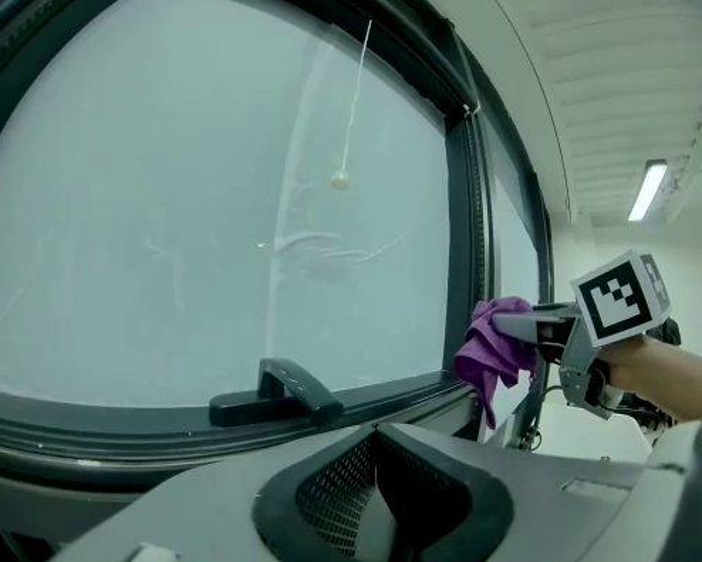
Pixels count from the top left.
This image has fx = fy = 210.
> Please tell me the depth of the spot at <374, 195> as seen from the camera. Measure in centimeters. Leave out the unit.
34.4
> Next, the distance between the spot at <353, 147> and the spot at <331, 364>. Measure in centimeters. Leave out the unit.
33.6
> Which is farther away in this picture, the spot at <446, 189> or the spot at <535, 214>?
spot at <535, 214>
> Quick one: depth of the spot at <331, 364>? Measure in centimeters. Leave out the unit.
27.5
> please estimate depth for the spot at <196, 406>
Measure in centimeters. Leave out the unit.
17.4
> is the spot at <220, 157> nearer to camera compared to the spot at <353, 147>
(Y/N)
Y
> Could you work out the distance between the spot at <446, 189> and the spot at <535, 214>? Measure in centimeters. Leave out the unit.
159.1
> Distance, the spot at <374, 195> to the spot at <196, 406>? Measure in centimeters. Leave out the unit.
37.4
